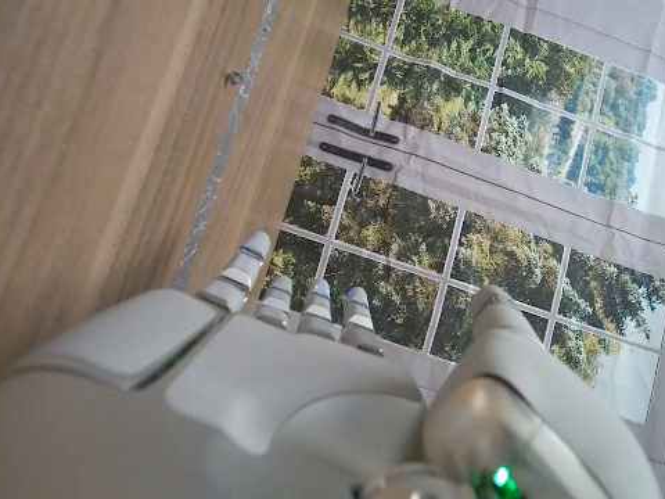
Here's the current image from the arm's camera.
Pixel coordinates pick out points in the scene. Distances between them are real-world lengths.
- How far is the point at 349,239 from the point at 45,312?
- 396 mm
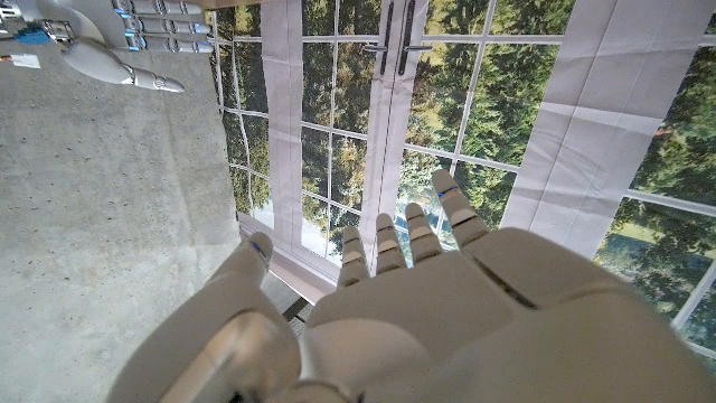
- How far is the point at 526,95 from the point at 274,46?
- 646 mm
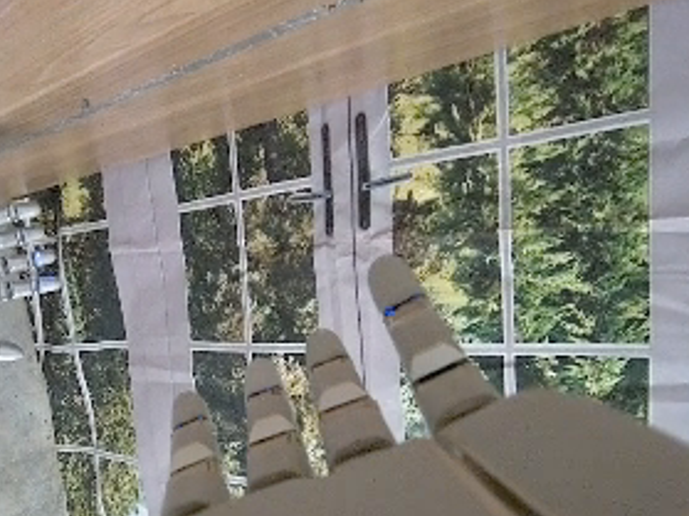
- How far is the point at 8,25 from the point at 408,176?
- 456 mm
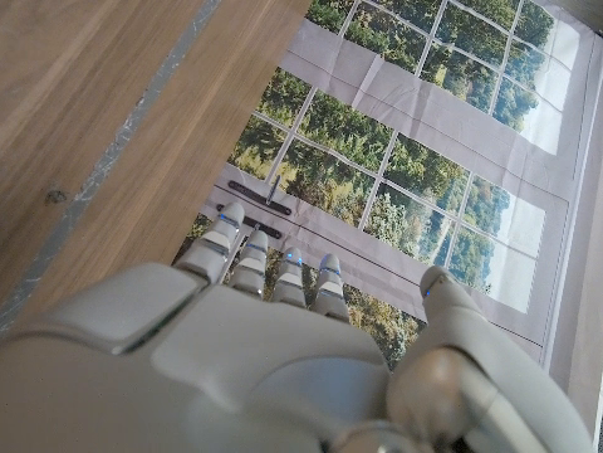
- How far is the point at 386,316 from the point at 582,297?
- 474 mm
